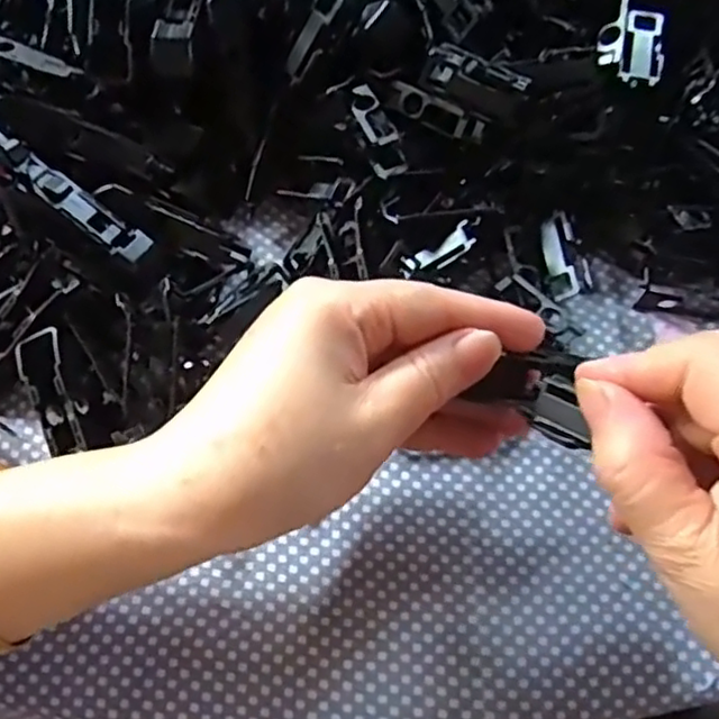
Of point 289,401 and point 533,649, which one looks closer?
point 289,401

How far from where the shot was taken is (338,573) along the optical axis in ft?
0.850

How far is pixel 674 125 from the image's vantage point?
0.997 ft

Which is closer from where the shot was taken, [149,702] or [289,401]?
[289,401]

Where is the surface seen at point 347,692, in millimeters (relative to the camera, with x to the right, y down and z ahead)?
(-4, 112, 243)

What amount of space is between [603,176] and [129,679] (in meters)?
0.270

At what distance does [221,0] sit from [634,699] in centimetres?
30.2

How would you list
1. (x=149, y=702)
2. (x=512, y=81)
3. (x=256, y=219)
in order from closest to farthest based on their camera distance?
(x=149, y=702)
(x=512, y=81)
(x=256, y=219)

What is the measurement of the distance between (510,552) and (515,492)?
0.022 metres

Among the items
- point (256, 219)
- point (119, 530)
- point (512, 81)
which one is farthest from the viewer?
point (256, 219)

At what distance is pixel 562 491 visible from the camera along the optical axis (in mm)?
274

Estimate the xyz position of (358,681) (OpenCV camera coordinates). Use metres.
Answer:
(0.000, 0.109, 0.244)

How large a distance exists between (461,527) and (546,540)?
3.1cm

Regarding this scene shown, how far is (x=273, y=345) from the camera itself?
0.205 m

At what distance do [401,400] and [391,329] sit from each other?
2.3 centimetres

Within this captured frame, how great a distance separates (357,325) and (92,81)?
175mm

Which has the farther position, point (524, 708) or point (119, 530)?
point (524, 708)

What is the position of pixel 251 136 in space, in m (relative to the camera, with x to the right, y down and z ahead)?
(-0.046, -0.094, 0.310)

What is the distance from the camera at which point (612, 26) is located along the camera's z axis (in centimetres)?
29.5

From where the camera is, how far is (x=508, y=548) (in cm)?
26.5

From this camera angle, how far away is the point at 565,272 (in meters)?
0.298

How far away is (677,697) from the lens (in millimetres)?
247

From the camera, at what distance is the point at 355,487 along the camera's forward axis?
20.4 cm
